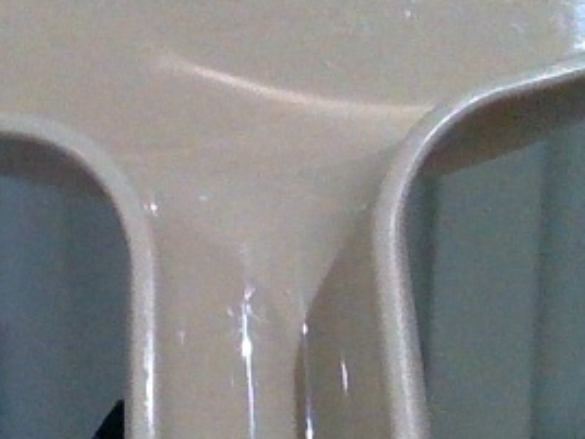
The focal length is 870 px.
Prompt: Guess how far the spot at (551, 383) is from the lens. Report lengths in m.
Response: approx. 0.760 metres

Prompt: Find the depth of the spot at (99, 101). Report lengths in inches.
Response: approx. 6.4 inches

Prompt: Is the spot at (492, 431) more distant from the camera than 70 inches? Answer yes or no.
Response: no

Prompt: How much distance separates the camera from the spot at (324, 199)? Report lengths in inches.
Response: approx. 4.3 inches

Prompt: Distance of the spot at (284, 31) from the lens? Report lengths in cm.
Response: approx. 16.8 centimetres

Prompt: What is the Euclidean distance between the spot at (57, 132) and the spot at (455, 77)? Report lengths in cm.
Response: approx. 9.2 centimetres

